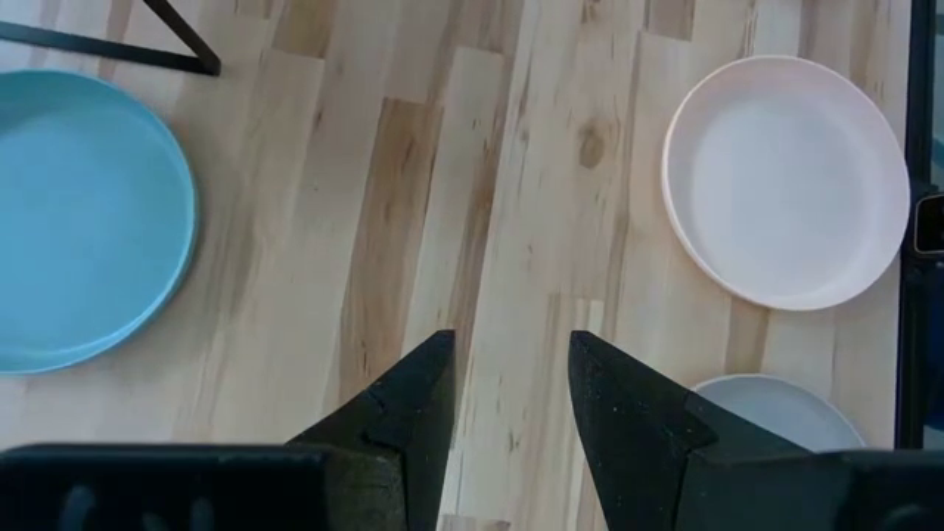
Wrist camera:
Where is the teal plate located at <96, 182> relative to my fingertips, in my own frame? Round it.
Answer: 0.26 m left, 0.00 m up and 0.21 m forward in the gripper frame.
